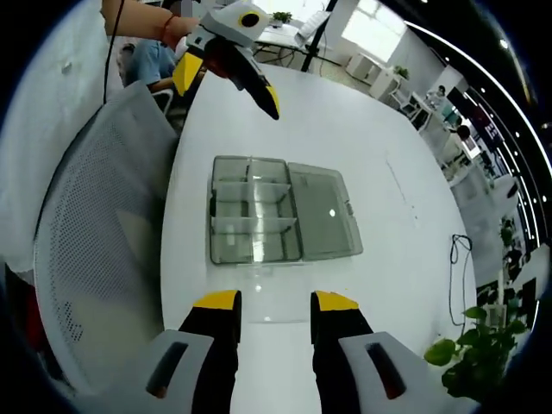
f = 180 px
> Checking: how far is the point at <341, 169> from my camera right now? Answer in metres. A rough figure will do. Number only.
0.39
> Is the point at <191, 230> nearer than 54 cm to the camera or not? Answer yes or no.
yes
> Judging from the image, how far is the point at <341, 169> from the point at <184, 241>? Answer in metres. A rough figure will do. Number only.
0.35
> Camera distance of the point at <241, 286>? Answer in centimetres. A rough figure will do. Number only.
23
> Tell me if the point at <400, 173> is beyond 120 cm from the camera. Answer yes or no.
no
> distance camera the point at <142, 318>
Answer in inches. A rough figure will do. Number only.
6
